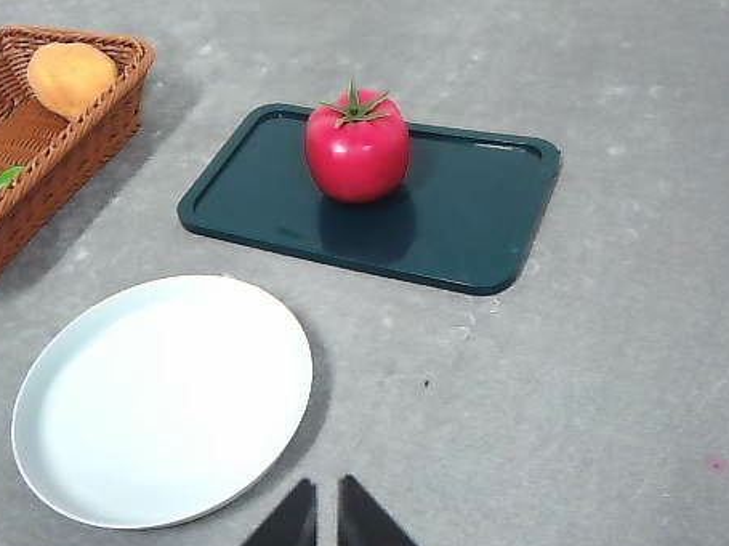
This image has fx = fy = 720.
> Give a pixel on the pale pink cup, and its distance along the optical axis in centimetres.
not in this picture
> Is there a dark tray in this image? (yes/no)
yes
> What gripper opening do I need for the glossy red tomato?
7.6 centimeters
> Find the grey-white plate. Give the pixel, then the depth in centimetres.
x=162, y=397, 45.3 centimeters
